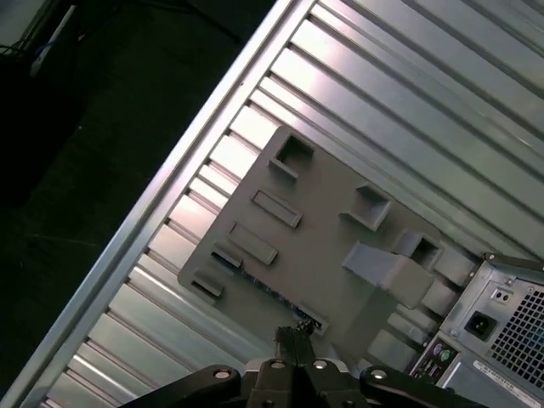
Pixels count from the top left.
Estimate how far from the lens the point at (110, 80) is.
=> 117.8 centimeters.
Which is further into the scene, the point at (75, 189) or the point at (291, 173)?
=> The point at (75, 189).
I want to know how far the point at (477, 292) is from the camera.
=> 36.3 centimeters.
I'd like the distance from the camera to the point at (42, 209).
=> 116.2 centimeters.
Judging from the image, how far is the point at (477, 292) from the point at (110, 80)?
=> 125.8 centimeters.
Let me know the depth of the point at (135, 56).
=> 118.0 centimeters.
